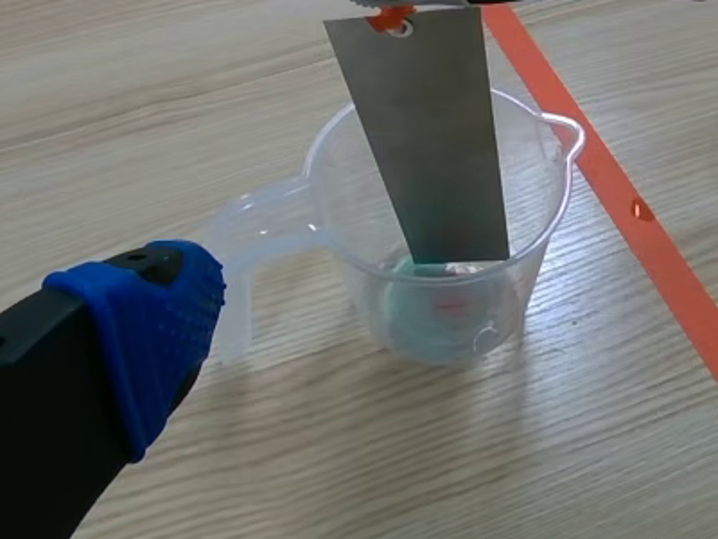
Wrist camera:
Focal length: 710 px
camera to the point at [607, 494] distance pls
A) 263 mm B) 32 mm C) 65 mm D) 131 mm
A

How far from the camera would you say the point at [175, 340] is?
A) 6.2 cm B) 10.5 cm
B

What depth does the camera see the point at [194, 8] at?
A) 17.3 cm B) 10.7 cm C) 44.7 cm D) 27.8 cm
C

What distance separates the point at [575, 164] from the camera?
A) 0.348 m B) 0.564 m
A

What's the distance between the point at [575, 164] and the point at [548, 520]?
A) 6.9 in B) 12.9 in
A

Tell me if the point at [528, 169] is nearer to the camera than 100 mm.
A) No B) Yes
A

